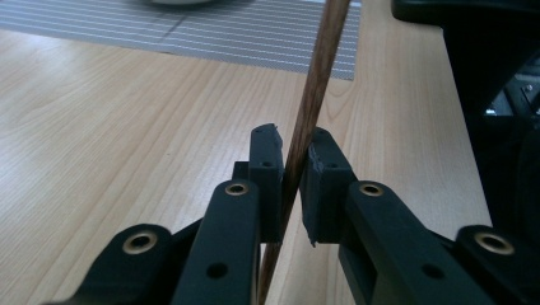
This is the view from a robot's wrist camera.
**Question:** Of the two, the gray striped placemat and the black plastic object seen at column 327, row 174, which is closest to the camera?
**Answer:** The black plastic object.

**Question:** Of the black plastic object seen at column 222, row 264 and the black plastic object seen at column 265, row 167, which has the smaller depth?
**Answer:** The black plastic object seen at column 222, row 264.

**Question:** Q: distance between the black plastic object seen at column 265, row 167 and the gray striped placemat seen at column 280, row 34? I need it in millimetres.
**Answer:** 239 millimetres.

